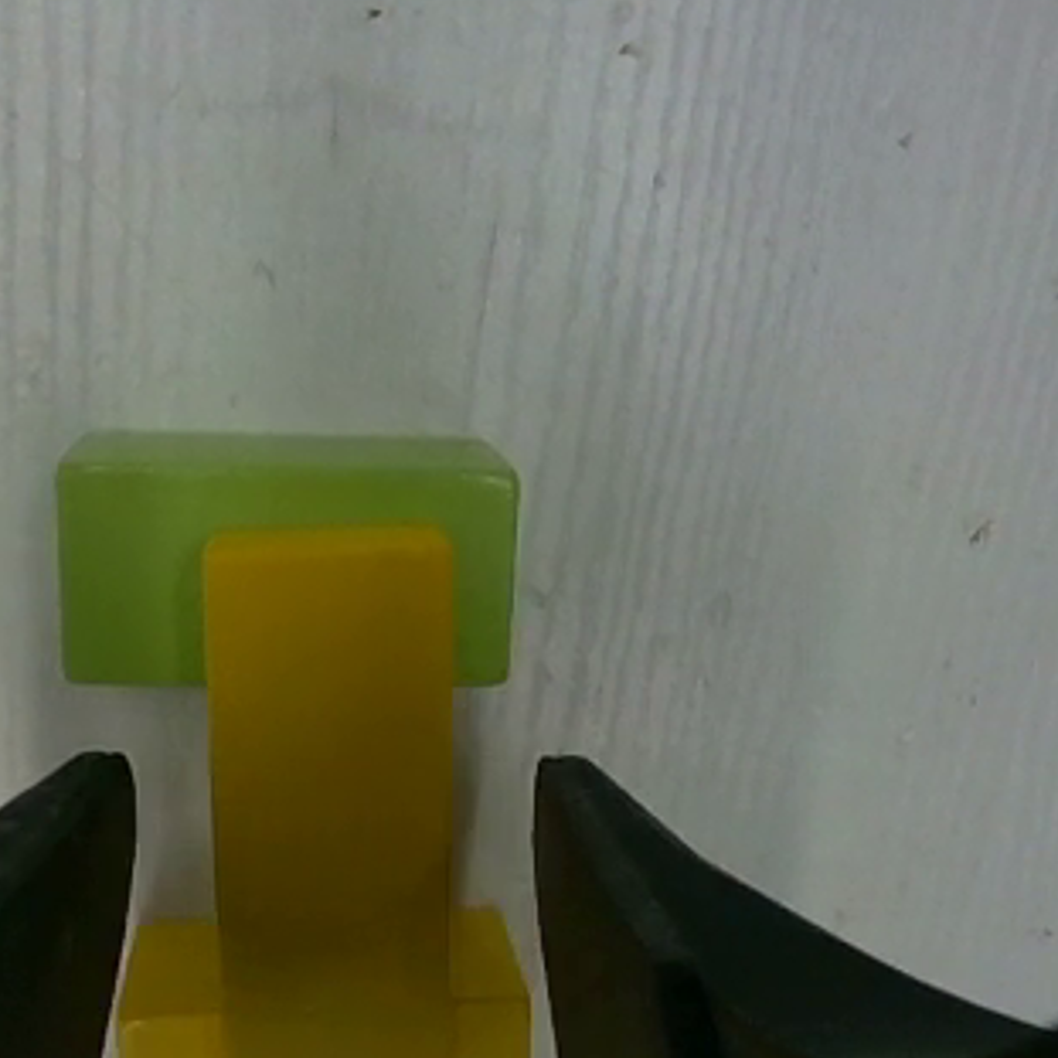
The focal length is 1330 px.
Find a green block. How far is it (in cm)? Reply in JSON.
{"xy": [147, 498], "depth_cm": 14.0}
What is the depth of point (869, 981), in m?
0.088
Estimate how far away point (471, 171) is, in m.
0.169
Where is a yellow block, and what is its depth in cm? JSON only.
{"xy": [328, 624], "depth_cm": 14.1}
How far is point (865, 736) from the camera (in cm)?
19.2
